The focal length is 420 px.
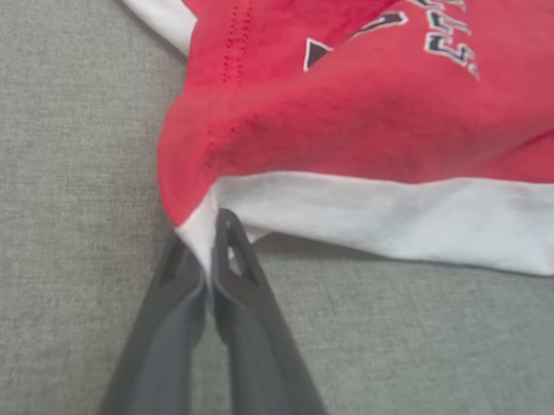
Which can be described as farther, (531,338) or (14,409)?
(531,338)

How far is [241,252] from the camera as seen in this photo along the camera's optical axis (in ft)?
0.300

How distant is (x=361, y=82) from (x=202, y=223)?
53 millimetres

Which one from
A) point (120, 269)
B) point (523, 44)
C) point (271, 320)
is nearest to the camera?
point (271, 320)

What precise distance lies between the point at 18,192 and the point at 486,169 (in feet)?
0.492

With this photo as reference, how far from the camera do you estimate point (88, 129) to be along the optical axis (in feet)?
0.410

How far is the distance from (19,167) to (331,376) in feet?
0.340

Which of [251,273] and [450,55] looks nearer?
[251,273]

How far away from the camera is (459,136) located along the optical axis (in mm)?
125

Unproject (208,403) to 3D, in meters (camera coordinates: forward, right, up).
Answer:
(0.100, -0.016, -0.047)

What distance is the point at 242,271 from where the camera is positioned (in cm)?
9.1

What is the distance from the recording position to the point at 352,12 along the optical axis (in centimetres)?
15.6

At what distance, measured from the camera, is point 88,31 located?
0.493 ft

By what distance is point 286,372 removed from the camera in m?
0.065

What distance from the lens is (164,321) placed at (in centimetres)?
7.0

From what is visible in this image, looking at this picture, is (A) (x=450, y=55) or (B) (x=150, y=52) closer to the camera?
(A) (x=450, y=55)

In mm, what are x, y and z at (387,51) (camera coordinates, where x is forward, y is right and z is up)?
(115, 29, 42)

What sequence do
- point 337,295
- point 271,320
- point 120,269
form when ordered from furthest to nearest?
point 337,295
point 120,269
point 271,320

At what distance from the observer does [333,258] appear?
0.439 feet

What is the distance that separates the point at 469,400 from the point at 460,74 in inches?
3.67

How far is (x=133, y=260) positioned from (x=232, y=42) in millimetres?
76

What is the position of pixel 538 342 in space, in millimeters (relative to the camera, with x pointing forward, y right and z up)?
(148, 85, -44)

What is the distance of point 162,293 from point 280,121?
50mm
